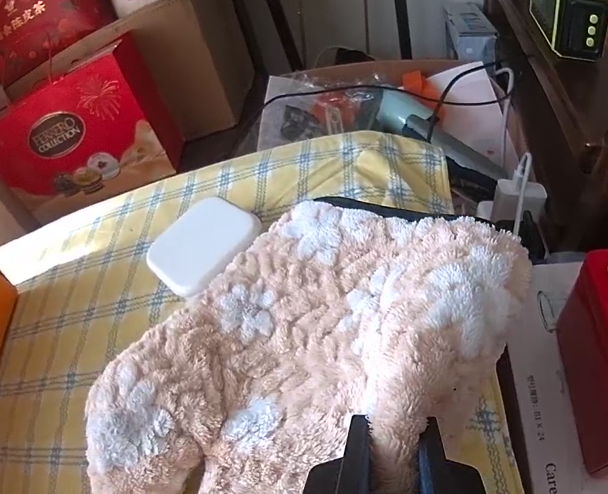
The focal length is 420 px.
Let me know the depth of the surface at (579, 177).
(a) 0.565 meters
(b) 0.098 meters
(c) 0.315 meters
(d) 0.176 meters
(c)
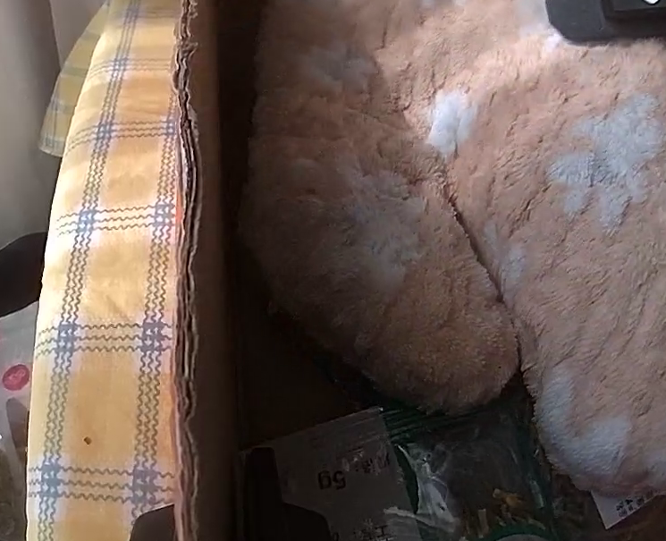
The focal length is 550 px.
Let me know the depth of the surface at (69, 285).
(a) 0.267 meters
(b) 0.180 meters
(b)
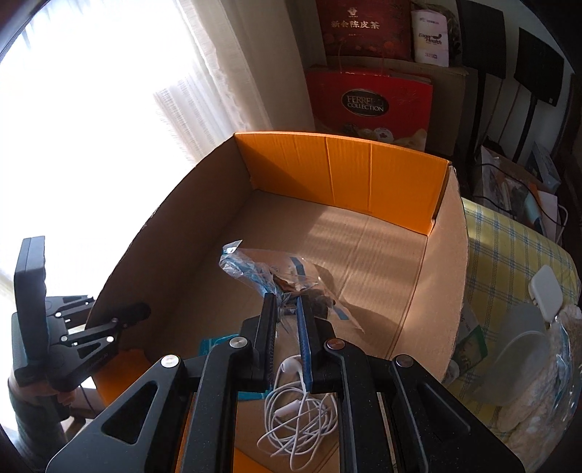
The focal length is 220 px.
Let me know the depth of the surface at (450, 116).
(a) 0.092 meters
(b) 0.193 meters
(c) 0.405 meters
(d) 0.044 meters
(c)
